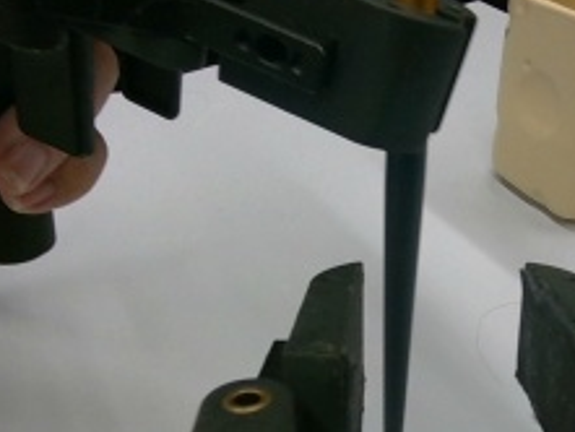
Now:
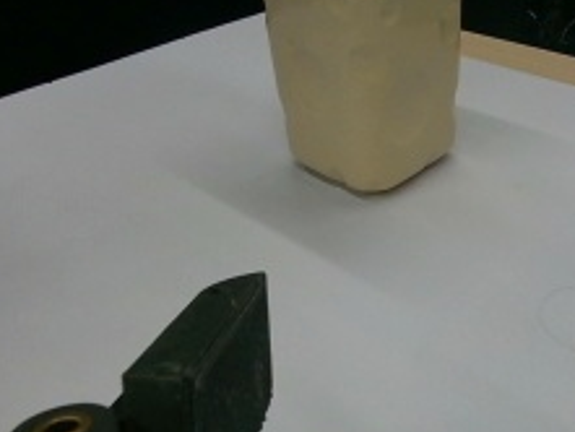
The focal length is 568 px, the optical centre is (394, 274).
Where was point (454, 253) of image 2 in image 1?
out of view
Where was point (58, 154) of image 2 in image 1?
[270, 126]
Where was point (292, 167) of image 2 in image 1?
[490, 178]
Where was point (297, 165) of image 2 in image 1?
[495, 176]
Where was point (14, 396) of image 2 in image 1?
[232, 357]
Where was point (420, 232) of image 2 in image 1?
out of view
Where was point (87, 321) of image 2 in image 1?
[295, 298]
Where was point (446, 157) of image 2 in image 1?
out of view
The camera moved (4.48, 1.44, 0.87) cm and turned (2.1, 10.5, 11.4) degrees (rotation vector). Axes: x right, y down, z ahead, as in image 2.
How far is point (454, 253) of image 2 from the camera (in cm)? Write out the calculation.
In image 1: out of view, so can't triangulate
Estimated depth ≈ 27.6 cm
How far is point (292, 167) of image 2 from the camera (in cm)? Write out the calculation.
In image 1: (490, 178)
Lens distortion: small
Without the rotation = (490, 178) rotated by (-2.1, -10.5, -11.4) degrees = (367, 194)
Shift in x = 367 - 292 = 75 px
Pixels from centre = 367 - 394 = -27 px
Depth = (focal length · move right - pixels from centre · move ahead) / shift = (568 · 4.48 - (-27) · 0.87) / 75 = (2544.64 - (-23.49)) / 75 = 2568.13 / 75 = 34.2 cm
